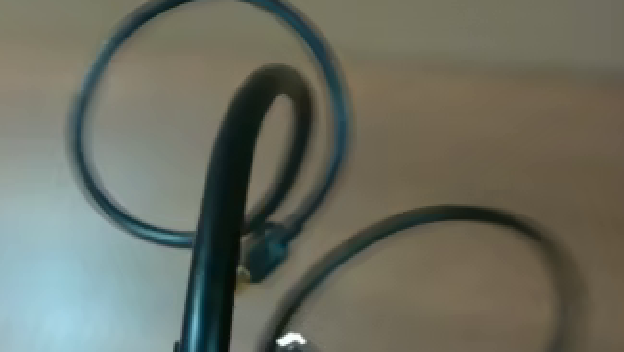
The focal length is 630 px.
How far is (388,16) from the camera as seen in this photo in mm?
458

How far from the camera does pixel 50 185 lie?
0.521 m

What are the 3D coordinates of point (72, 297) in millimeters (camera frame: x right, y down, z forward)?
(-192, 98, 477)

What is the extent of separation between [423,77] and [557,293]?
7.17 inches

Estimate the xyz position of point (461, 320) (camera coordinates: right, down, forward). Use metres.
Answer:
(0.095, 0.094, 0.434)

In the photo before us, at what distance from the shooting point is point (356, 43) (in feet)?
1.622

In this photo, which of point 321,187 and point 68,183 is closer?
point 321,187

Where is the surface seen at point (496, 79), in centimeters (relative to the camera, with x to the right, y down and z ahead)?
(13.5, -7.3, 49.8)

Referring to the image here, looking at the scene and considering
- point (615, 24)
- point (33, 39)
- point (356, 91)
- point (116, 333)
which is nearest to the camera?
point (615, 24)

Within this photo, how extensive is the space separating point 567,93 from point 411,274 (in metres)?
0.175

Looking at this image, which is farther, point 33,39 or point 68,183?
point 33,39

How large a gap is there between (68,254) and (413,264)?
0.272 m

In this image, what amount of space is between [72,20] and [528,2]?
0.367 metres

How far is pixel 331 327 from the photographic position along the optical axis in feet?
1.451

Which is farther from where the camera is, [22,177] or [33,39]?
[33,39]

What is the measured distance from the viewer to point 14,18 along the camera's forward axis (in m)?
0.541

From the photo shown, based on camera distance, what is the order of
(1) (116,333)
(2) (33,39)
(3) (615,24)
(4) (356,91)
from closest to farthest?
1. (3) (615,24)
2. (1) (116,333)
3. (4) (356,91)
4. (2) (33,39)

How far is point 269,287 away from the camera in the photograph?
459mm

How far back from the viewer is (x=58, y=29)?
1.795 ft

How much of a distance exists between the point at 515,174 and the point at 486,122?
45 millimetres

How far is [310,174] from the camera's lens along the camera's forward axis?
1.605ft

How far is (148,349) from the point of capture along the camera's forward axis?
17.84 inches

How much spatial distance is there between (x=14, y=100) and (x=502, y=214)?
1.445 ft
